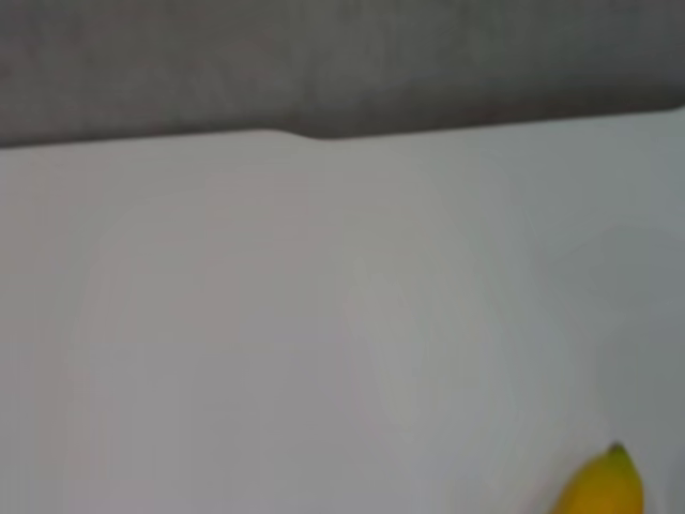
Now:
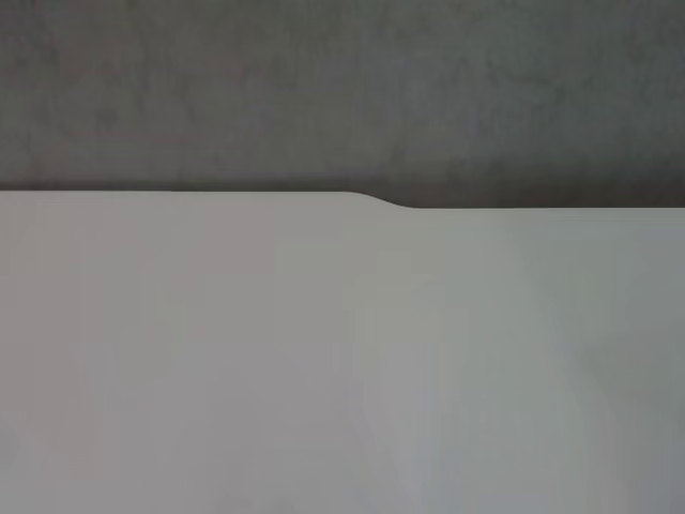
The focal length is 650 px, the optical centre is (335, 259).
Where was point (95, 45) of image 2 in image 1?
out of view
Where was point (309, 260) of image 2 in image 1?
[224, 201]
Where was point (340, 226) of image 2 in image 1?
[255, 165]
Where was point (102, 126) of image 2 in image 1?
out of view
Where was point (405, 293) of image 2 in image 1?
[320, 225]
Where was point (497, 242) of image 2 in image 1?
[410, 167]
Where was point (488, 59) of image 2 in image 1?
out of view
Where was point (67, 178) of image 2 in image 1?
out of view
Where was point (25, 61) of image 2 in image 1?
out of view
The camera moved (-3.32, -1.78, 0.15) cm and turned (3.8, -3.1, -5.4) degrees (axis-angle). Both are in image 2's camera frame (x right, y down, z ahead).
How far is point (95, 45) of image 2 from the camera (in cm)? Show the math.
In image 1: out of view, so can't triangulate
Depth ≈ 47.7 cm
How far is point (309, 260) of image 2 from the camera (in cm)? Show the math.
In image 1: (224, 201)
Lens distortion: small
Corrected for the turn = (224, 201) rotated by (-3.8, 3.1, 5.4) degrees = (264, 236)
Disparity in x = 264 − 309 = -45 px
Pixels from centre = 264 − 335 = -71 px
Depth = (focal length × move right − pixels from centre × move ahead) ÷ disparity = (650 × (-3.32) − (-71) × 0.15) ÷ (-45) = (-2158 − (-10.65)) ÷ (-45) = -2147.35 ÷ (-45) = 47.7 cm
